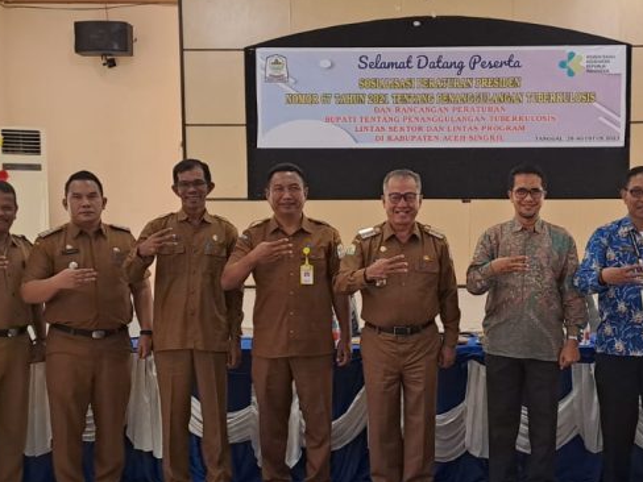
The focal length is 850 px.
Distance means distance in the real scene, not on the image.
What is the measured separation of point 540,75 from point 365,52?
5.05 ft

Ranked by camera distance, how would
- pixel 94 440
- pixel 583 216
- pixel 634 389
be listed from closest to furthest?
1. pixel 634 389
2. pixel 94 440
3. pixel 583 216

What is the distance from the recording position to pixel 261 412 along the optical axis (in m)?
4.12

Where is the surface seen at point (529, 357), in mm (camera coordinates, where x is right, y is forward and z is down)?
(977, 3877, 549)

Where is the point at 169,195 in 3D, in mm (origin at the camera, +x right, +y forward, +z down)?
(-1765, 10322, -527)

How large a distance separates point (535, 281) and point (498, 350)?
379 millimetres

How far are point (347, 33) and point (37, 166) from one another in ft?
14.0

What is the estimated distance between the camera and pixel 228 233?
427cm

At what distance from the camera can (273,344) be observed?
13.3ft

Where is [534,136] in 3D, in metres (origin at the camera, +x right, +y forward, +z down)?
(1.84, 7.16, -0.90)

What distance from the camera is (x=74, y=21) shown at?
10.4 metres

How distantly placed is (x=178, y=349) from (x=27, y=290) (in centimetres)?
74

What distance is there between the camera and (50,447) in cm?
466

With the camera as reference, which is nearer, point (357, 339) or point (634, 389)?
point (634, 389)

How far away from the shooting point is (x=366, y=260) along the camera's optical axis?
4031 millimetres

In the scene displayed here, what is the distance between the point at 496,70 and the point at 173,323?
4.30m

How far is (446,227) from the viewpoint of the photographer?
7768 mm

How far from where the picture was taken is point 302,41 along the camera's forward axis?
7.86 m

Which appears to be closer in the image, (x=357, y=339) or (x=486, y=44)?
(x=357, y=339)

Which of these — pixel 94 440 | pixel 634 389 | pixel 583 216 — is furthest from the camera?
pixel 583 216

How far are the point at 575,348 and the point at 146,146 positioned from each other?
739 cm

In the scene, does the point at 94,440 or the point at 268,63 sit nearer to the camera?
the point at 94,440

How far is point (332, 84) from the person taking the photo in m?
7.43
